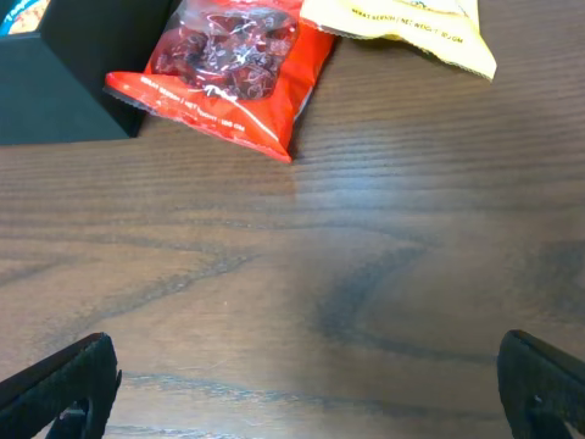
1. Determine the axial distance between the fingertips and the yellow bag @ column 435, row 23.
6.4 inches or so.
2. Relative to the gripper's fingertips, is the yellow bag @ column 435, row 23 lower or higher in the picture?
In the picture, the yellow bag @ column 435, row 23 appears higher than the gripper's fingertips.
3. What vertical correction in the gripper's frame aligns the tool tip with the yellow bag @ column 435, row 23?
Move the gripper 3.1 inches up.
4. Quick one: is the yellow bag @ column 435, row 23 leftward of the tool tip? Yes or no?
no
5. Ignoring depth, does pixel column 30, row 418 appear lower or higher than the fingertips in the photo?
In the photo, pixel column 30, row 418 appears lower than the fingertips.
